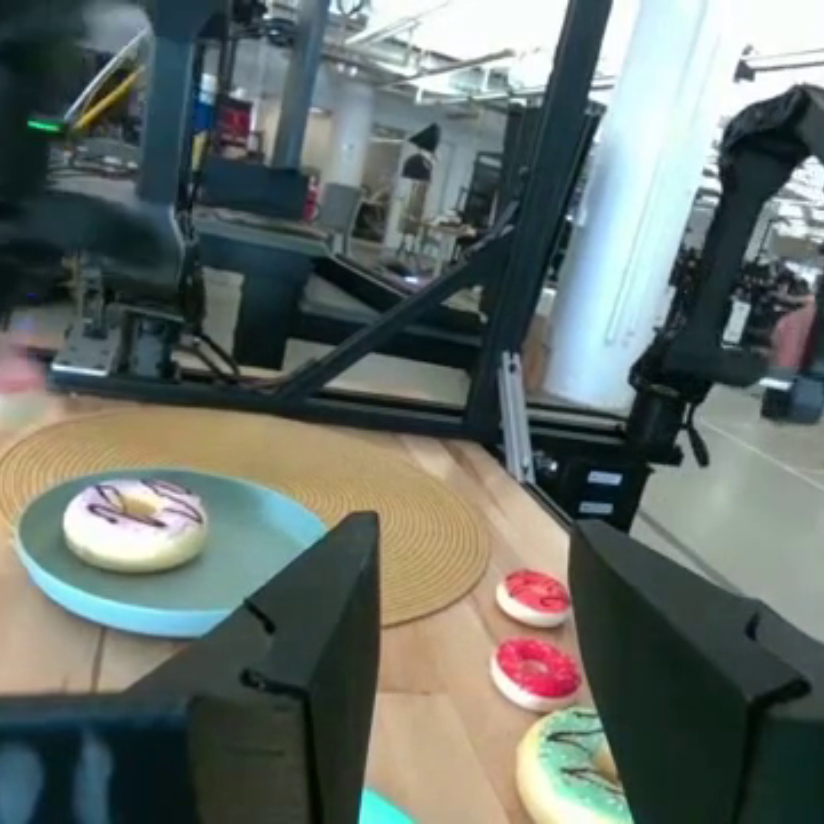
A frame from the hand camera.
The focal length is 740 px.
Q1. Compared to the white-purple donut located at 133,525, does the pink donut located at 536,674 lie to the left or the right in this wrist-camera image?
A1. right

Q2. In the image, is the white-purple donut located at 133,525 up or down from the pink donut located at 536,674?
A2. up

